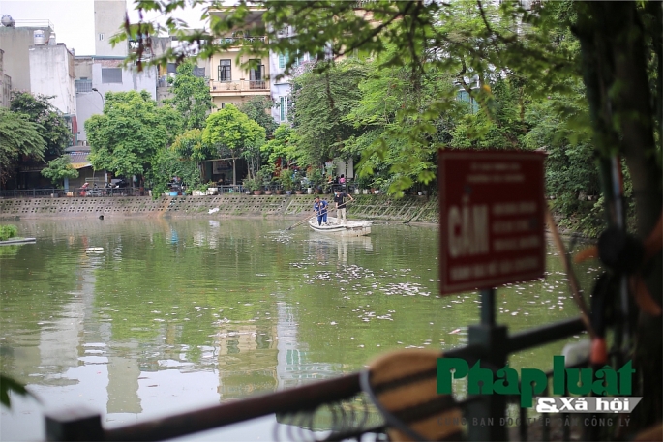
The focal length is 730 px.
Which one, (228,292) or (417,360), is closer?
(417,360)

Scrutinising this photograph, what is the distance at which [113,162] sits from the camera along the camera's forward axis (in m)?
41.8

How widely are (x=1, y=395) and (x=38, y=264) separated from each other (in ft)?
56.9

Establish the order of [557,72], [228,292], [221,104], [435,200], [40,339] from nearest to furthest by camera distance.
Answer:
1. [557,72]
2. [40,339]
3. [228,292]
4. [435,200]
5. [221,104]

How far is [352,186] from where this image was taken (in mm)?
38781

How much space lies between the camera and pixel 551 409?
3.75 m

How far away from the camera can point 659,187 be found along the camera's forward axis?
3.90 m

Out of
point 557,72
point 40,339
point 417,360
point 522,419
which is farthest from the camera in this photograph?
point 40,339

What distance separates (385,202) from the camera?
115 ft

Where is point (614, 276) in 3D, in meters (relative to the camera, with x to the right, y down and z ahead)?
(1.32, 0.26, 3.43)

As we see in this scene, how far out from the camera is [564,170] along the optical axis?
21406 millimetres

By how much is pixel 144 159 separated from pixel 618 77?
41.0 meters

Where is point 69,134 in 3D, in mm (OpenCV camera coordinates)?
(-16645, -5467, 46500)

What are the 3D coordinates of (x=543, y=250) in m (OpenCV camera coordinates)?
(1.02, 0.14, 3.51)

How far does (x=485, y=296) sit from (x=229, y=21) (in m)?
2.45

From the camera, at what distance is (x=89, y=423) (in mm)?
2355

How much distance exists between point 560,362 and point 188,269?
14755 mm

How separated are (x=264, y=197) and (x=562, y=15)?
29.6 m

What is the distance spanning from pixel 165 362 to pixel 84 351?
1.34 metres

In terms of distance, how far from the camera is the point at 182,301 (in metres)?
13.4

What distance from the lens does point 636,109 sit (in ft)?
12.6

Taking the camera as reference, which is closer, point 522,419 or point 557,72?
point 522,419

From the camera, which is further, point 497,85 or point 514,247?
point 497,85
